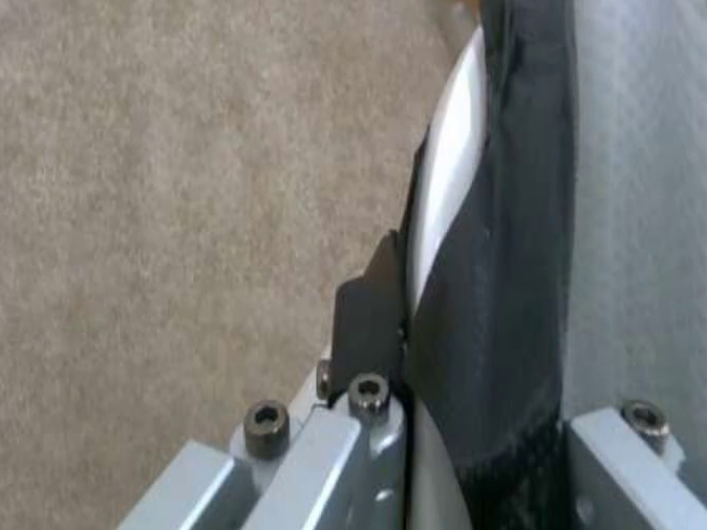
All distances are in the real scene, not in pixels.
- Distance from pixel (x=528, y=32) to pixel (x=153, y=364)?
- They're about 15.8 inches apart.
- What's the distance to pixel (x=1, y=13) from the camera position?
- It's about 18.6 inches away.
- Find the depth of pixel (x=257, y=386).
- Roughly 18.6 inches from the viewpoint.
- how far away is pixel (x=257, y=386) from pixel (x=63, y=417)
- That's roughly 6.1 inches.
